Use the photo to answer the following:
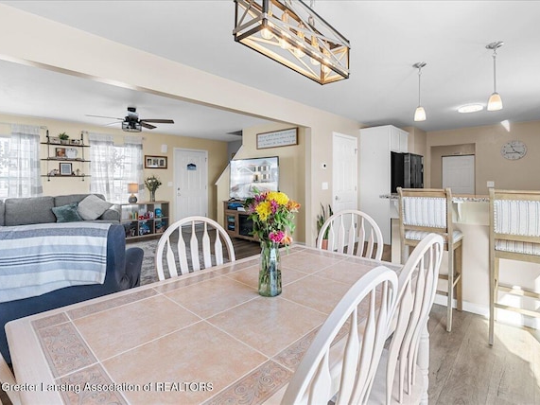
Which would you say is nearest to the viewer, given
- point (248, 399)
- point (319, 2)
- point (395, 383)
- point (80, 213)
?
point (248, 399)

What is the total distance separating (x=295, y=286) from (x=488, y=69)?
3183 millimetres

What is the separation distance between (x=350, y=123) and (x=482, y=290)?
11.7ft

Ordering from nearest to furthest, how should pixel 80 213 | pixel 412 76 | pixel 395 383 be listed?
1. pixel 395 383
2. pixel 412 76
3. pixel 80 213

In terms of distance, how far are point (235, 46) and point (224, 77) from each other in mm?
690

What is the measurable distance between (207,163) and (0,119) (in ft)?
13.2

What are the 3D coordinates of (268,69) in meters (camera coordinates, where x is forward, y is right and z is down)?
(2.90, -0.02, -1.37)

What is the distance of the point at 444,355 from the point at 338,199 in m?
3.24

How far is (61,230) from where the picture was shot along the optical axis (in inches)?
68.9

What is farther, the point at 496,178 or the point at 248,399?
the point at 496,178

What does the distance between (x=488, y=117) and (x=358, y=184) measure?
2483mm

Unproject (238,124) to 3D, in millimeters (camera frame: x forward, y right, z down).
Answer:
(5617, -620, -1556)

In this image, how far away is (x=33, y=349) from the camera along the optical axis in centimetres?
81

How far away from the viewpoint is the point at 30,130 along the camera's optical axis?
5.03 metres

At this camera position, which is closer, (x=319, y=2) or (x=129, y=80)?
(x=319, y=2)

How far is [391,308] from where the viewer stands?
0.71 m

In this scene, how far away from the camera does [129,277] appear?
2.25 meters

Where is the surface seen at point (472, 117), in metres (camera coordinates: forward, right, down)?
(4.94, 3.59, -1.50)

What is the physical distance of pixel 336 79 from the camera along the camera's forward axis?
4.95 ft

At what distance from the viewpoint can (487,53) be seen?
2533 millimetres

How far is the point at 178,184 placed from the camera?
23.1 feet

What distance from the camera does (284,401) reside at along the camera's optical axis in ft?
1.61

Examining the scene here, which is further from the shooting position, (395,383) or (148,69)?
(148,69)
